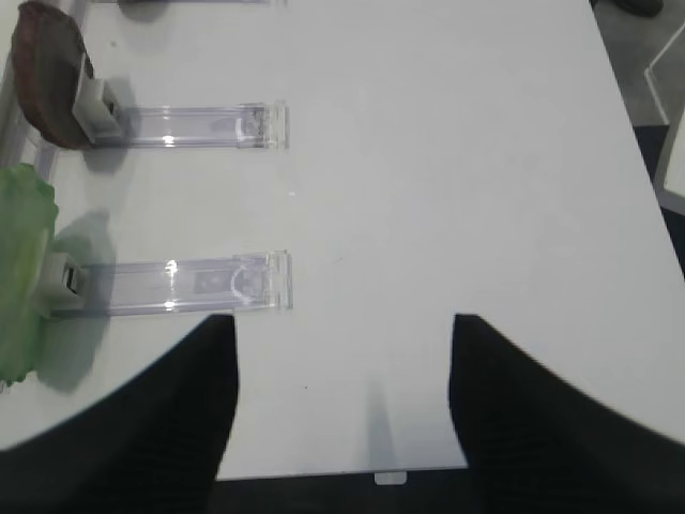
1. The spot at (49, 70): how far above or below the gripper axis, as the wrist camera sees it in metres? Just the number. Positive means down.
-0.047
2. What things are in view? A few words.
Toy lettuce, toy patty, clear plastic strips, white table, gripper fingers
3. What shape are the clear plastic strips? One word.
Rectangular
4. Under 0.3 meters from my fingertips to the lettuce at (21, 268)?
Yes.
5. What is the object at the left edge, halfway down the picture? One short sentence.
It is a toy lettuce leaf.
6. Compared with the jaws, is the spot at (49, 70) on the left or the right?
left
